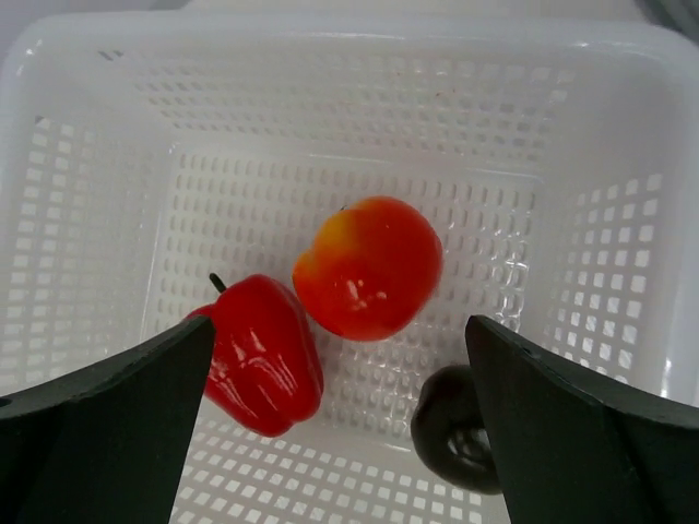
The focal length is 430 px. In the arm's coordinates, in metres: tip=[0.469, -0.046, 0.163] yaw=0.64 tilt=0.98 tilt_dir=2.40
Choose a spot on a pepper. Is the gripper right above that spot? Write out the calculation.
Pepper: at (265, 373)
Going straight down, the gripper lands at: (374, 316)
Gap right in the image ≈ -0.060 m
Gap up in the image ≈ -0.030 m
Image right, in the arm's axes = (cos(yaw), sin(yaw)) = (cos(0.64), sin(0.64)) = (0.802, 0.597)
Image up, in the arm's axes = (-sin(yaw), cos(yaw)) = (-0.597, 0.802)
Move = gap right × image right + gap up × image up = -0.060 × (0.802, 0.597) + (-0.030) × (-0.597, 0.802) = (-0.030, -0.060) m
Target = tip + move = (0.469, -0.046) + (-0.030, -0.060) = (0.439, -0.106) m
Length of the move = √((-0.030)² + (-0.060)²) = 0.067 m
Lined up (within 0.02 m)? 0.067 ≥ 0.02, so no
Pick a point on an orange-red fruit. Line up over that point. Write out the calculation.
Orange-red fruit: at (369, 270)
Going straight down, the gripper lands at: (374, 316)
Gap right in the image ≈ -0.002 m
Gap up in the image ≈ 0.023 m
Image right, in the arm's axes = (cos(yaw), sin(yaw)) = (cos(0.64), sin(0.64)) = (0.802, 0.597)
Image up, in the arm's axes = (-sin(yaw), cos(yaw)) = (-0.597, 0.802)
Move = gap right × image right + gap up × image up = -0.002 × (0.802, 0.597) + 0.023 × (-0.597, 0.802) = (-0.015, 0.017) m
Target = tip + move = (0.469, -0.046) + (-0.015, 0.017) = (0.454, -0.029) m
Length of the move = √((-0.015)² + 0.017²) = 0.023 m
Lined up already (within 0.02 m)? 0.023 ≥ 0.02, so no
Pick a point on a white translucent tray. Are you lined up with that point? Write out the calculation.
White translucent tray: at (180, 146)
Going straight down, the gripper lands at: (374, 316)
Gap right in the image ≈ -0.161 m
Gap up in the image ≈ 0.122 m
Image right, in the arm's axes = (cos(yaw), sin(yaw)) = (cos(0.64), sin(0.64)) = (0.802, 0.597)
Image up, in the arm's axes = (-sin(yaw), cos(yaw)) = (-0.597, 0.802)
Move = gap right × image right + gap up × image up = -0.161 × (0.802, 0.597) + 0.122 × (-0.597, 0.802) = (-0.202, 0.002) m
Target = tip + move = (0.469, -0.046) + (-0.202, 0.002) = (0.267, -0.044) m
Length of the move = √((-0.202)² + 0.002²) = 0.202 m
Lined up (within 0.02 m)? 0.202 ≥ 0.02, so no
